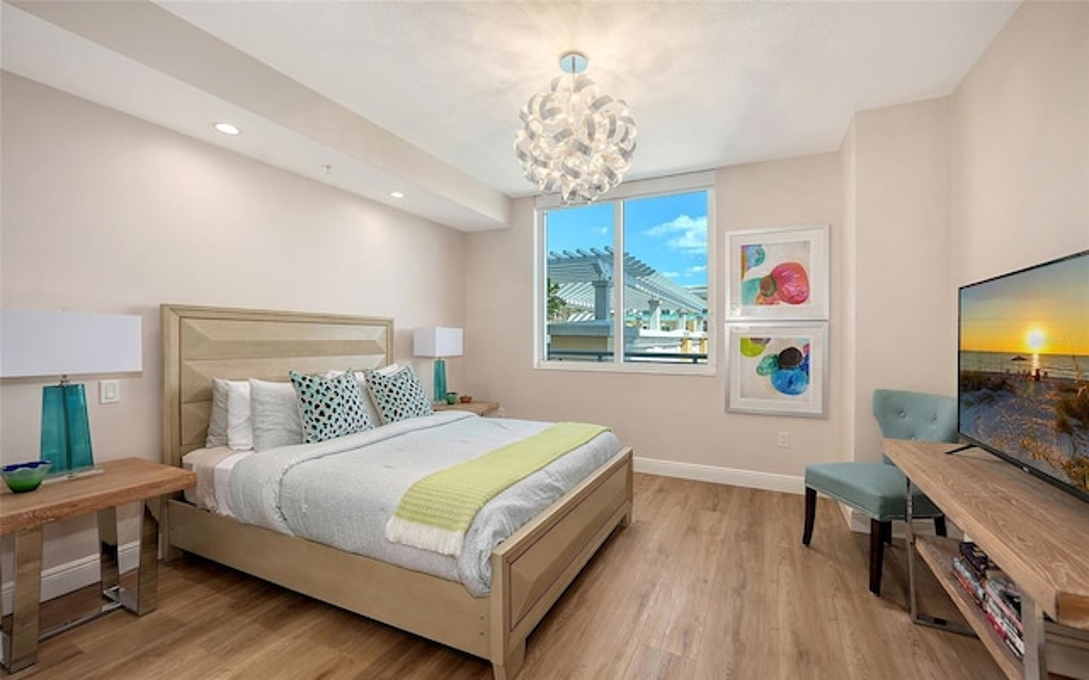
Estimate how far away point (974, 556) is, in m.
1.73
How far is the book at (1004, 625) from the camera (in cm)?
144.5
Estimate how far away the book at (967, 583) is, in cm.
171.9
